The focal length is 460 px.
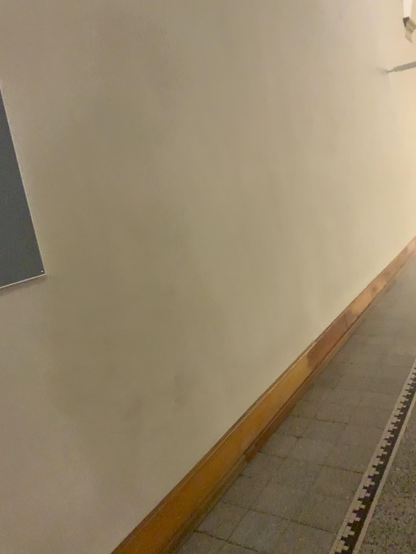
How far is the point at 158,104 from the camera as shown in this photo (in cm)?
196

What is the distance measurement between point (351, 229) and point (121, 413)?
306 centimetres

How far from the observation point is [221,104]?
2387mm

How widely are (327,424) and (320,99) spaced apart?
2467mm

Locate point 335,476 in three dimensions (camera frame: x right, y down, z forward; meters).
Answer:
(0.60, 0.95, 2.13)

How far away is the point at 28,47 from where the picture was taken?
4.72 feet

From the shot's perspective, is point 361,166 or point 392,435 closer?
point 392,435

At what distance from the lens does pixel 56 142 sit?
151cm

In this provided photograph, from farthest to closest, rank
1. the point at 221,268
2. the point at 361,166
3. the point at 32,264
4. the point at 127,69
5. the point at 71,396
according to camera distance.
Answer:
the point at 361,166 > the point at 221,268 > the point at 127,69 > the point at 71,396 > the point at 32,264

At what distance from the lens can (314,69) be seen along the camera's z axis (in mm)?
3537

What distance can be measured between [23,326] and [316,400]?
2023 millimetres

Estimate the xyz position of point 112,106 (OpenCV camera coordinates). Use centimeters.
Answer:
(-36, -62, 173)

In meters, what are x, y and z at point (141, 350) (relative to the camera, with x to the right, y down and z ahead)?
(-0.26, 0.32, 1.82)

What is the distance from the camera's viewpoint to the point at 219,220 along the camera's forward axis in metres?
2.34

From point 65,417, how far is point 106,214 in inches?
28.4

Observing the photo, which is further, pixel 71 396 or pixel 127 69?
pixel 127 69

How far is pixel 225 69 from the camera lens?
2.42 meters

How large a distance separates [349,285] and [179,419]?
2.56 metres

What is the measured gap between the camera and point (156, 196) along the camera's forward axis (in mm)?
1927

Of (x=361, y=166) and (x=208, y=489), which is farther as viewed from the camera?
(x=361, y=166)

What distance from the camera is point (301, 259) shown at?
3.16 m

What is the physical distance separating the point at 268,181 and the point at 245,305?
804 millimetres

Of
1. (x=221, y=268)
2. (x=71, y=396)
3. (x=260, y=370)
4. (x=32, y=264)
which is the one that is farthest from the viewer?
(x=260, y=370)
